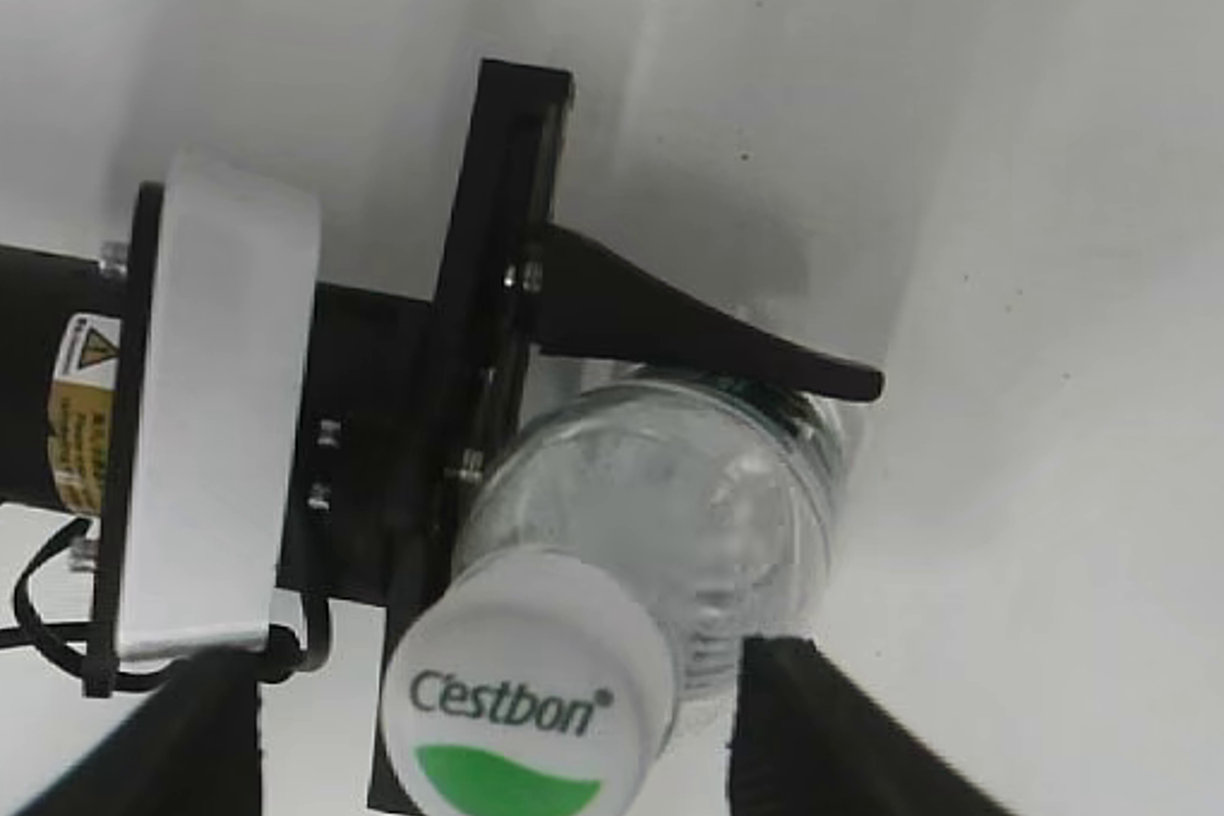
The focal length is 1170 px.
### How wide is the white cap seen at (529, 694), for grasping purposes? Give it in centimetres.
Approx. 3.0cm

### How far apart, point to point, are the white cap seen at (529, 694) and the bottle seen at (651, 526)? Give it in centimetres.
Approx. 5.7cm

